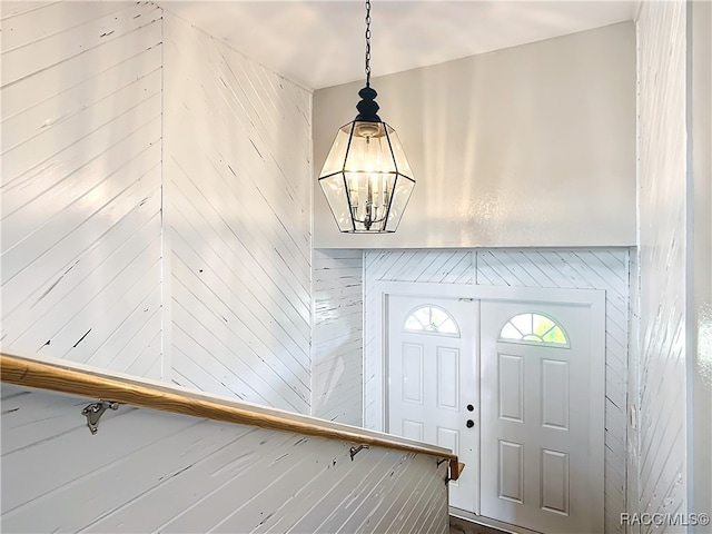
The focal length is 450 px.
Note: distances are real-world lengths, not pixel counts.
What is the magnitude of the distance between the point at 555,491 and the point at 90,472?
3.36 metres

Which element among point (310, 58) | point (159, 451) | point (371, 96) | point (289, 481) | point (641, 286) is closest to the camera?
point (159, 451)

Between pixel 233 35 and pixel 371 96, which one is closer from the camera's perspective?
pixel 371 96

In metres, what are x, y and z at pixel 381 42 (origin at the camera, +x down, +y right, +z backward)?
(-1.20, 0.13, -2.39)

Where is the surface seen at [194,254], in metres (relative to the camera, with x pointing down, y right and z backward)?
(-0.06, -0.81, -2.23)

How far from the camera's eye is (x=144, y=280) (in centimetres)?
198

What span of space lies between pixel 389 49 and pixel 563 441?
2803 millimetres

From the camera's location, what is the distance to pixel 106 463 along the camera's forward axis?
0.61m

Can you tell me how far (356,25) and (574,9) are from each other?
3.35 feet

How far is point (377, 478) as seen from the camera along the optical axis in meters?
1.50

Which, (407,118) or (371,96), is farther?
(407,118)

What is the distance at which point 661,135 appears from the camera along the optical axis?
1480 mm

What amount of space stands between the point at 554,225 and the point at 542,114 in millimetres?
594

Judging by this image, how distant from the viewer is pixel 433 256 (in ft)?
11.4

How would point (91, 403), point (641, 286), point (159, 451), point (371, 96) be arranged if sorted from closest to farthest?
point (91, 403) < point (159, 451) < point (371, 96) < point (641, 286)

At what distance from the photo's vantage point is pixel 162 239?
6.77ft

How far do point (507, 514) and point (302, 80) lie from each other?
3408 millimetres

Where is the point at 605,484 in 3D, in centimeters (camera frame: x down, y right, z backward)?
(144, 166, -296)

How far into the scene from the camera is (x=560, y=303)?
308 cm

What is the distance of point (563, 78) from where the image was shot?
7.61 ft

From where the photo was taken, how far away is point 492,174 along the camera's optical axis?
2.49m

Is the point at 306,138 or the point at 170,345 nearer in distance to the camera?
the point at 170,345

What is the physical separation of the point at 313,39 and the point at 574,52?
1.35m
